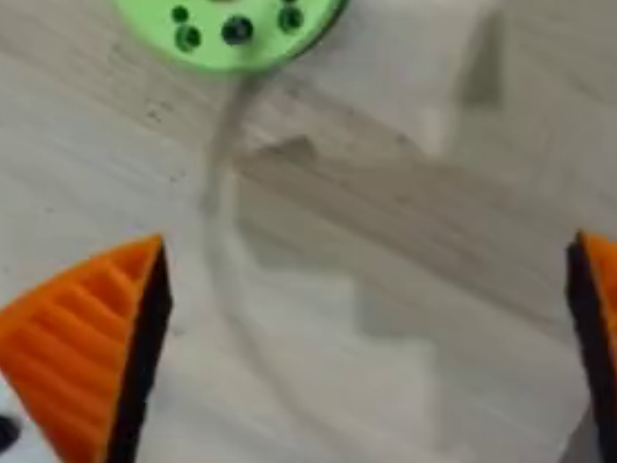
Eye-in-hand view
The estimated depth of the surface at (126,61) from the camera is 32.2 centimeters.
The distance between the lens and the surface at (271,57) is 29.4 centimeters.
From where the picture was taken, the surface at (282,428) is about 35.9 centimeters away.
The depth at the surface at (385,155) is 31.9 centimeters.
From the surface at (559,298) to the surface at (271,57) it is 14.9 centimeters.
The surface at (385,155) and the surface at (150,144) sit about 9.4 centimeters from each other.
The depth of the surface at (361,401) is 35.0 centimeters.
Looking through the camera, the surface at (559,298) is about 32.7 centimeters away.
